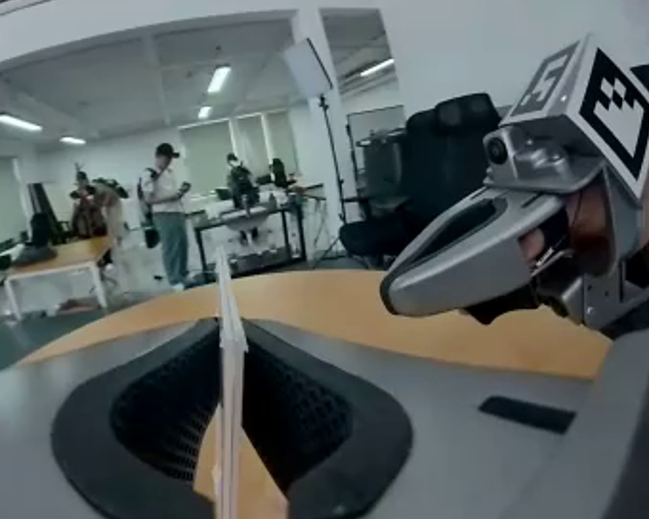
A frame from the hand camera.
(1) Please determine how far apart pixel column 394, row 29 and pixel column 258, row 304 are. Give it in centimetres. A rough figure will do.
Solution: approximately 287 cm
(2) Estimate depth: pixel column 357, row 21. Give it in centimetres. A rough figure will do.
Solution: approximately 274 cm
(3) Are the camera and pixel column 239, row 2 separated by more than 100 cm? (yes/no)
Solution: yes
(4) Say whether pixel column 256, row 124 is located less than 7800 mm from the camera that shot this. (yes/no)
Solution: yes
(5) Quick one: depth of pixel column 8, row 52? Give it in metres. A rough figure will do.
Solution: approximately 0.91 m
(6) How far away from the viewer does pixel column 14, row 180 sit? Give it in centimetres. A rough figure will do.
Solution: approximately 354 cm
